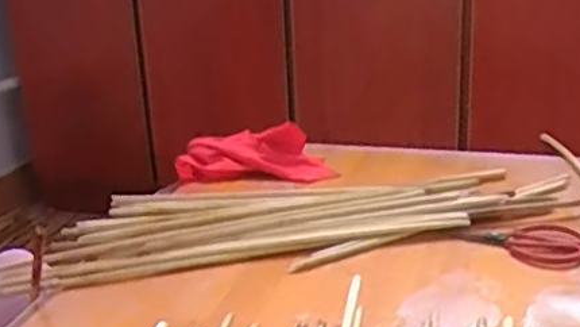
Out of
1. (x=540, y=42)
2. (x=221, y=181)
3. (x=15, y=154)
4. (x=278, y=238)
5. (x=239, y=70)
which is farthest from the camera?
(x=15, y=154)

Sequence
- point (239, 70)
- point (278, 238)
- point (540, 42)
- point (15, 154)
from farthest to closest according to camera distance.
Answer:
point (15, 154)
point (239, 70)
point (540, 42)
point (278, 238)

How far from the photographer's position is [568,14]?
139.8 cm

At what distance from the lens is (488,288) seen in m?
0.809

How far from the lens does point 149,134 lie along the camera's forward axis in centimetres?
179.3

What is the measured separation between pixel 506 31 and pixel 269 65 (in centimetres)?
52.3

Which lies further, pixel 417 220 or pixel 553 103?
pixel 553 103

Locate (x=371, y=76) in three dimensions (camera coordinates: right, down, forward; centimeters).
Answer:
(16.4, -17.5, 155.2)

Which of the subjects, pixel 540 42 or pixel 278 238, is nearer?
pixel 278 238

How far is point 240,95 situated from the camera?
1746 mm

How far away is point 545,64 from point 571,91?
0.068 m

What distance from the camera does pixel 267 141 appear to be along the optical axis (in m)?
1.119

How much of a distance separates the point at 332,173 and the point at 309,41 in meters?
0.534

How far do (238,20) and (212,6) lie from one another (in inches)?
2.50

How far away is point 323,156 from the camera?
3.725 feet

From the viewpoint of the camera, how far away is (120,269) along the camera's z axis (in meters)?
0.870

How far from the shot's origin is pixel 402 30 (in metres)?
1.505

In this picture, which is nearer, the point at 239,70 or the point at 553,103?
the point at 553,103

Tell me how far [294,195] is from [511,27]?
0.665 meters

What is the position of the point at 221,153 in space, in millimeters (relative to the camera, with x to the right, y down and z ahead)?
(-98, -15, 1102)

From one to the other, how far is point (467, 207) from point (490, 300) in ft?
0.582

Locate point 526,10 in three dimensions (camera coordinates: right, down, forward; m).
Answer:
(0.433, -0.280, 1.417)

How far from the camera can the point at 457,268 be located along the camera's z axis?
845mm
